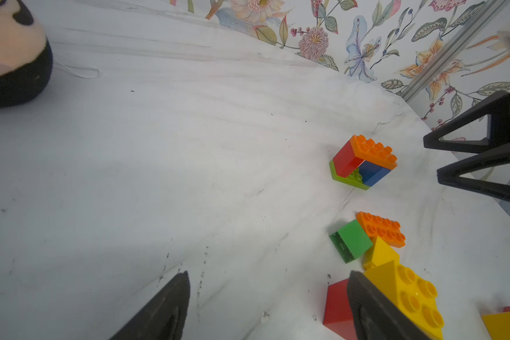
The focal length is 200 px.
Operator: How far forward is the yellow square brick located at (412, 293), measured from the fingertips along where the gripper points?
Robot: Around 1.1 cm forward.
Operator: What lateral offset separates the orange brick located at (373, 152) from the gripper's fingertips?
Robot: 13.1 cm right to line up with the orange brick located at (373, 152).
Operator: hand lined up w/ the green brick located at (352, 242) to within 5 cm? (yes/no)
Robot: no
Operator: How far left or right of the fingertips is the yellow square brick located at (412, 293)?
Robot: Roughly 8.3 cm right.
Operator: How far should I advance the hand so its fingertips are level with the orange brick located at (373, 152)?
Robot: The orange brick located at (373, 152) is 17.1 cm ahead.
